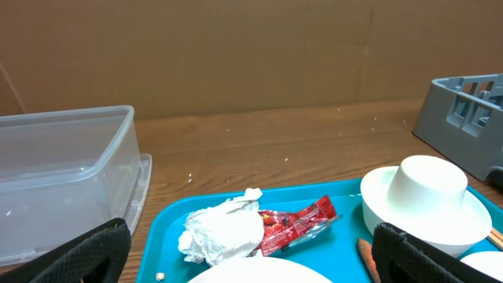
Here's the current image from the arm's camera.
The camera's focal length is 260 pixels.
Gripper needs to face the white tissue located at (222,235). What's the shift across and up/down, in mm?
left by 28 millimetres and down by 121 millimetres
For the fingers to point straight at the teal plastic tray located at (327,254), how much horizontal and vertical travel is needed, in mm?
right by 81 millimetres and down by 155 millimetres
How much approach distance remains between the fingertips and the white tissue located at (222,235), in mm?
roughly 115 millimetres
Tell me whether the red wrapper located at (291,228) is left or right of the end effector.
right
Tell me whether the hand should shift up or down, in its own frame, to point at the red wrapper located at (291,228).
down
